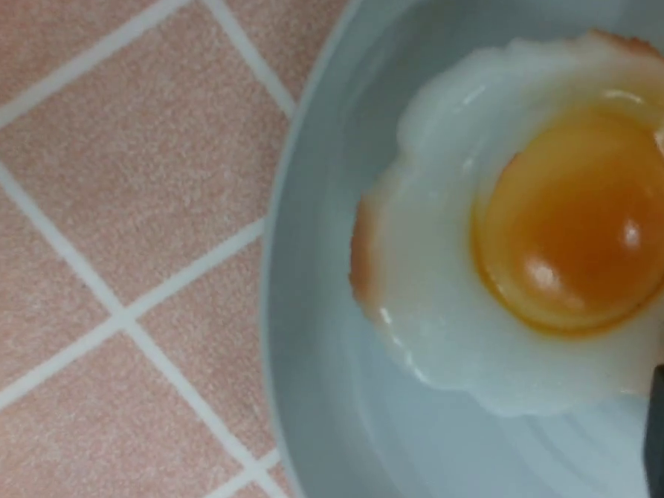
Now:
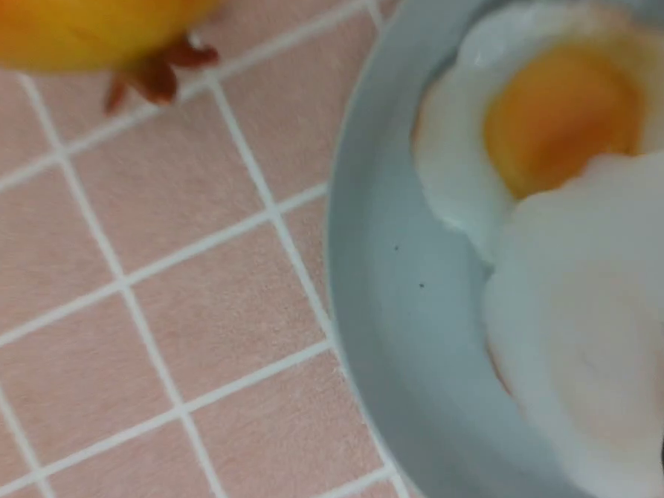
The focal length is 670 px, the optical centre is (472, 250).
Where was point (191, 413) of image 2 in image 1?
out of view
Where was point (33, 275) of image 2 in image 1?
out of view
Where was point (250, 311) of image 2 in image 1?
[124, 457]
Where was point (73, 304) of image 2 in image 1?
out of view
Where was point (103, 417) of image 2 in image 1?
out of view
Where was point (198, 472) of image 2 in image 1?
out of view
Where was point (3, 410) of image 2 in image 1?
out of view
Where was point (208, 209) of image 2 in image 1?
[23, 332]
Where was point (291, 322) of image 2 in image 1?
[187, 459]
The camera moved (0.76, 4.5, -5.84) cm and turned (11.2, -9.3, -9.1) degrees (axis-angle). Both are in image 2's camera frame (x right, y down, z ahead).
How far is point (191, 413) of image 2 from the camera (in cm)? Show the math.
Match in image 1: out of view, so can't triangulate
Depth by eye ≈ 20.6 cm
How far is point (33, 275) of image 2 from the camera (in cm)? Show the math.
Match in image 1: out of view, so can't triangulate
Depth by eye ≈ 20.8 cm
